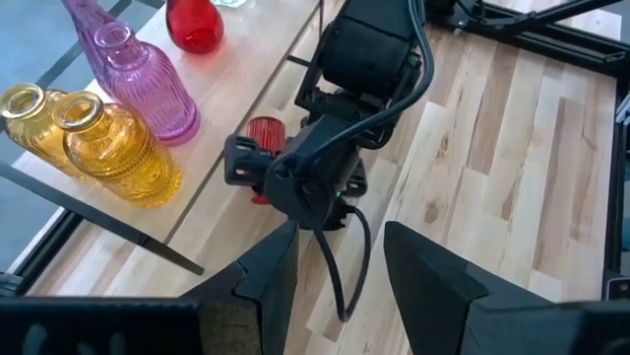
Toward the red vase near (193, 16), does the yellow vase near (114, 151) need to move up or down in the image?
Up
To open up space between the gripper and the yellow vase near (114, 151), which way should the gripper move sideways?
Right
quick depth q: does the yellow vase near (114, 151) need to go farther from the cam or closer to the cam to get to the red vase near (193, 16)?
Farther
left or right: gripper position relative to the red vase near (193, 16) in the image?
Right
